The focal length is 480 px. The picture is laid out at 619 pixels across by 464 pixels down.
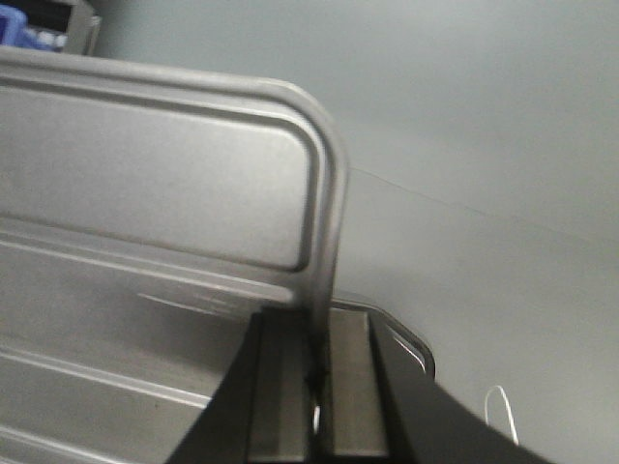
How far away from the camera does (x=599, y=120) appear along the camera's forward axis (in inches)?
36.36

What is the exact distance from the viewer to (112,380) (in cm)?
14.5

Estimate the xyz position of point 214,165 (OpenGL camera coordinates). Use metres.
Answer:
(-0.024, 0.013, -0.121)

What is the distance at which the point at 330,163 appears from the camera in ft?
0.379

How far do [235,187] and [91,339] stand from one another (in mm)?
67

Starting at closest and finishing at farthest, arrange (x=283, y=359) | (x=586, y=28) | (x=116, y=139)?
(x=283, y=359)
(x=116, y=139)
(x=586, y=28)

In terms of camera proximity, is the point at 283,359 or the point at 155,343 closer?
the point at 283,359

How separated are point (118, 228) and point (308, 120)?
0.197 ft

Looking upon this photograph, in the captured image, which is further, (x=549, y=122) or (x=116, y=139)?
(x=549, y=122)

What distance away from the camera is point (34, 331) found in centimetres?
14.8

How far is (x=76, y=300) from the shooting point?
13.8 cm

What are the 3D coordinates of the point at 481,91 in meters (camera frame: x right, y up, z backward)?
(0.324, 0.238, -0.914)

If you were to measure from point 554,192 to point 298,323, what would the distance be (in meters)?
0.903

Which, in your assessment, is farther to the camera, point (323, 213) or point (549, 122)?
point (549, 122)

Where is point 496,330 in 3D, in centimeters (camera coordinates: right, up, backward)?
(37.7, -23.0, -97.6)

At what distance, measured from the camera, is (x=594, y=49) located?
0.872 meters

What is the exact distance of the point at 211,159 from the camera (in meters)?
0.121

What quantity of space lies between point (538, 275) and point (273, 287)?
1.009 metres

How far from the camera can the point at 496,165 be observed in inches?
34.57

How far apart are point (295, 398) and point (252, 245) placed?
0.048 meters

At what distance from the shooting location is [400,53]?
96.2cm

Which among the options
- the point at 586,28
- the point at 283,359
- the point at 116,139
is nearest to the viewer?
the point at 283,359

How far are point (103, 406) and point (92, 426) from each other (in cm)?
1.3
